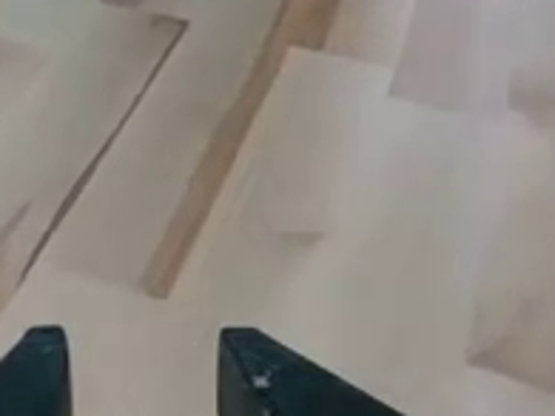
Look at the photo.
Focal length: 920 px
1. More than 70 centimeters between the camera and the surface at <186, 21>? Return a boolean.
false
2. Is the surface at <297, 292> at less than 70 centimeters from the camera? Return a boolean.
true
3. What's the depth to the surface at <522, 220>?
33.4 centimeters
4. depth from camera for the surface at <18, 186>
30.9 centimeters
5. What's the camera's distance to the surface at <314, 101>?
36.9 centimeters
